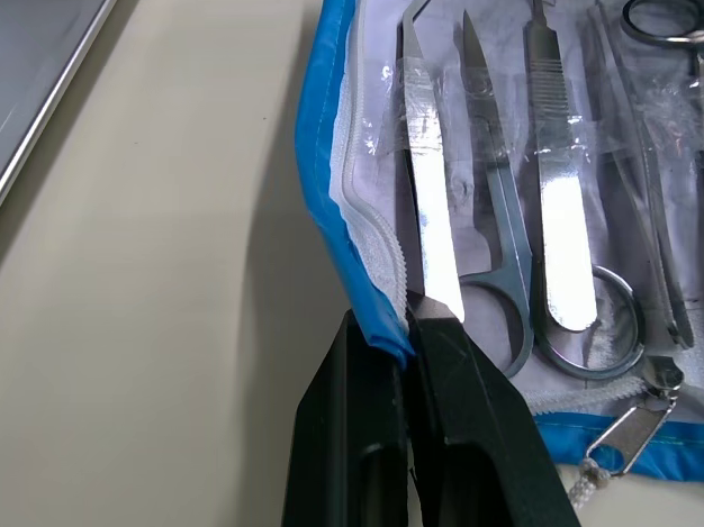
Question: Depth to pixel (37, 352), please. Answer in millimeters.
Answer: 115 millimeters.

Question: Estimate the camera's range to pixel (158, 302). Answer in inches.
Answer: 4.6 inches.

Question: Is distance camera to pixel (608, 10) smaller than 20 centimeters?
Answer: Yes.

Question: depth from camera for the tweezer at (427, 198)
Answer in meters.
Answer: 0.112 meters.

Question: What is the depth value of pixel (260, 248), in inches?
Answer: 4.7 inches.

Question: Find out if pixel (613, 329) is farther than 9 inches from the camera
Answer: No.

